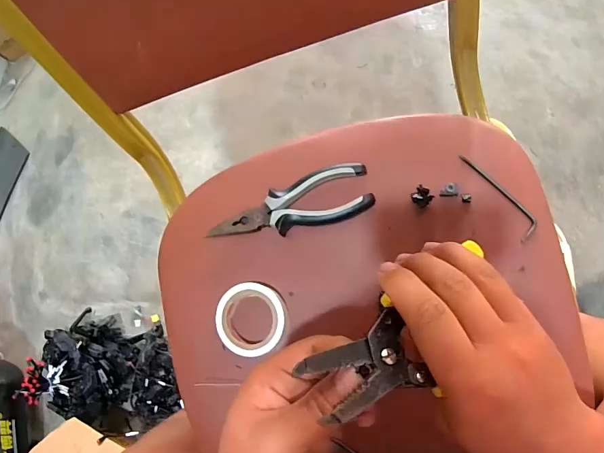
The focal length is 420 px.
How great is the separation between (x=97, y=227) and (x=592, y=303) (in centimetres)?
116.6

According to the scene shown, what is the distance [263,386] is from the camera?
0.223 meters

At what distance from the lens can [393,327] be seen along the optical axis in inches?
8.56

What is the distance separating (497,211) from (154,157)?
36.7cm

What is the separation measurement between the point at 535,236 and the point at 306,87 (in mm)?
690

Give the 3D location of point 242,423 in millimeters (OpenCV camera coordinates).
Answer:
(-35, 105, 207)

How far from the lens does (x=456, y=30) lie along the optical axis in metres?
0.371

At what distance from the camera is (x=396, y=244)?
0.361 meters

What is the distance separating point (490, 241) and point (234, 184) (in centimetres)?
24.3

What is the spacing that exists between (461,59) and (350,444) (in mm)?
397

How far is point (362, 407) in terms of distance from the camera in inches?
7.41

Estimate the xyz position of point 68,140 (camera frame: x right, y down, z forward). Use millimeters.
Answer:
(-697, -255, 1075)

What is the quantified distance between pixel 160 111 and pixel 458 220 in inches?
35.39

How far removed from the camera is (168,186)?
1.583 feet

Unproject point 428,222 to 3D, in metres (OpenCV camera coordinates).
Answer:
(0.110, -0.004, 0.356)

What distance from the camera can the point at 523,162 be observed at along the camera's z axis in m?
0.345

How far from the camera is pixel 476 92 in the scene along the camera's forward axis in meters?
0.414

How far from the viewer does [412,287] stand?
0.210 metres
